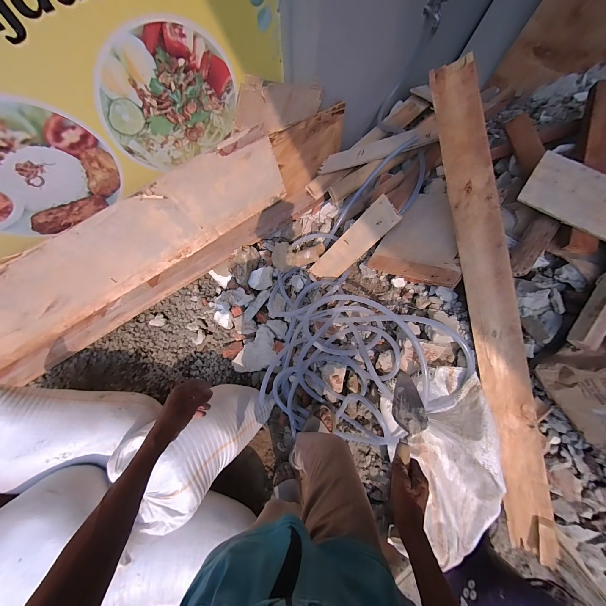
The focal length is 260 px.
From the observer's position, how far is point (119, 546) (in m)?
0.358

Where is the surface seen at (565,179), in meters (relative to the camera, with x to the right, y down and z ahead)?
(0.630, -0.297, 0.627)

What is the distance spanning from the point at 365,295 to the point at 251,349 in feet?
1.786

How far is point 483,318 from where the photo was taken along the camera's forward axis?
723mm

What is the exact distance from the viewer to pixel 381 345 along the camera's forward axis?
3.174 ft

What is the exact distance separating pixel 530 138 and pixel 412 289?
543mm

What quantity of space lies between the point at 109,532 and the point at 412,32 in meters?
1.613

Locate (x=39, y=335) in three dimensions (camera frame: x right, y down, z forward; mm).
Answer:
(-1085, 135, 1078)

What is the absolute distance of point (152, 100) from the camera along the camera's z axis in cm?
83.2

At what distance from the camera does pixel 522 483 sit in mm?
733

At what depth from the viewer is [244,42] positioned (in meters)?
0.857

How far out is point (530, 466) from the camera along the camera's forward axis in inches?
28.17

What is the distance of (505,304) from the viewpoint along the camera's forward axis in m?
0.696

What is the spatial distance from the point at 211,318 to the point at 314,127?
93.2 centimetres

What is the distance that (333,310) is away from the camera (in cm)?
97.3

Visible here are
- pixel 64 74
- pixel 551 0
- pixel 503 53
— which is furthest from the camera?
pixel 503 53

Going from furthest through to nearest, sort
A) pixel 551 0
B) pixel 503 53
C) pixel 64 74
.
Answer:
pixel 503 53 → pixel 551 0 → pixel 64 74

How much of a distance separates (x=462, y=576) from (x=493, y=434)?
0.526 meters

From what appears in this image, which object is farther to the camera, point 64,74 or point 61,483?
point 61,483

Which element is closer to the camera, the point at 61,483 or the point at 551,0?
the point at 61,483

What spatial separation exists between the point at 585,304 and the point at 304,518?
84.5 centimetres

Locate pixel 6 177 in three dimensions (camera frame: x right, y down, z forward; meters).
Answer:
(-0.862, -0.366, 0.759)
